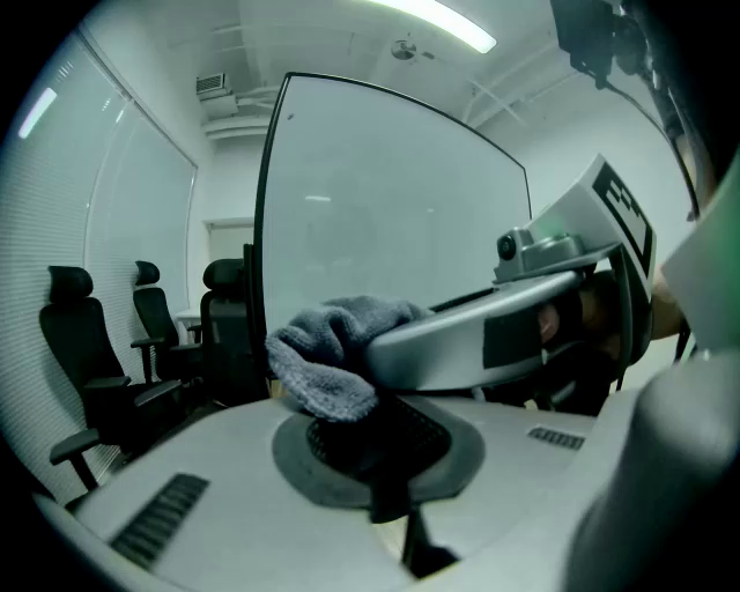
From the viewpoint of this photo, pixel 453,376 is 7 cm away.
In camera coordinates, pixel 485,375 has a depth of 6 cm.
